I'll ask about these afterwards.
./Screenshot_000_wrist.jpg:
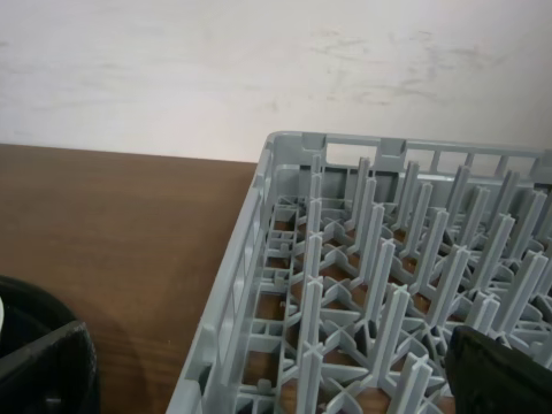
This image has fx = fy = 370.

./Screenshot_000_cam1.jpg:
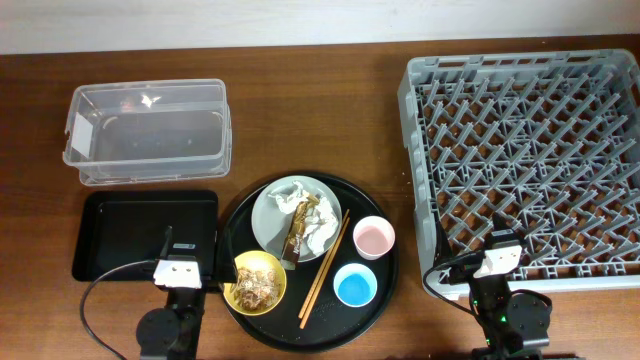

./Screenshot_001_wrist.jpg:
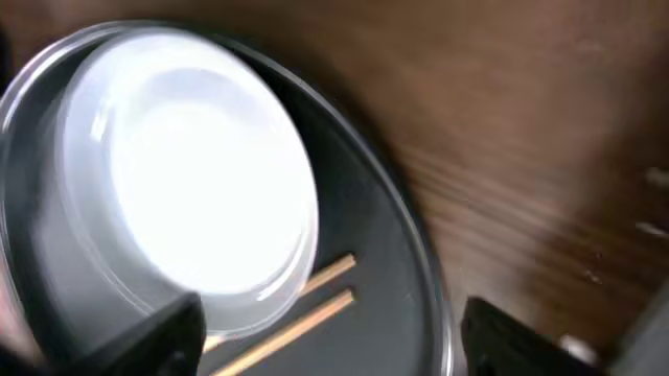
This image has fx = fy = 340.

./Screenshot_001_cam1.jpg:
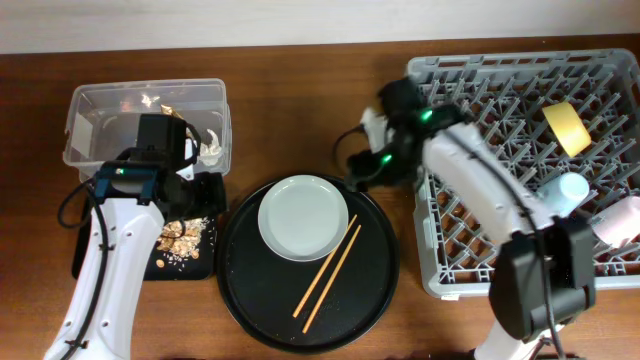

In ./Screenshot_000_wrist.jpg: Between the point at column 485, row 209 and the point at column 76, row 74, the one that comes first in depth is the point at column 485, row 209.
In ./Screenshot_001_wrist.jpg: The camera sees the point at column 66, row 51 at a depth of 21.8 cm.
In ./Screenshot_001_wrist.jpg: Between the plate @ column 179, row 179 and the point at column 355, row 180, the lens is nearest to the point at column 355, row 180.
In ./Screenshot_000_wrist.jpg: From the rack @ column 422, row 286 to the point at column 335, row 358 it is 12.4 cm.
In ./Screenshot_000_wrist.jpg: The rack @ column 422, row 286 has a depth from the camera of 35.8 cm.
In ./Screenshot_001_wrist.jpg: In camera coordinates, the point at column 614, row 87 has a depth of 14.5 cm.
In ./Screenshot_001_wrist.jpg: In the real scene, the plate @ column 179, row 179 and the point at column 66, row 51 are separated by 10.8 cm, point to point.
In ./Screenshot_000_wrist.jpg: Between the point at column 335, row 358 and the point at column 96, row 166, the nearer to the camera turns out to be the point at column 335, row 358.
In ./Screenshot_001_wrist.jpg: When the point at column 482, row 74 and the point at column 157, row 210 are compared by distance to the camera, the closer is the point at column 482, row 74.
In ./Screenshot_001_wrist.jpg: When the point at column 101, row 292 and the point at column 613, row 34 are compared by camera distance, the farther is the point at column 101, row 292.
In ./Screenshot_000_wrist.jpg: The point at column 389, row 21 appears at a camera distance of 51.4 cm.
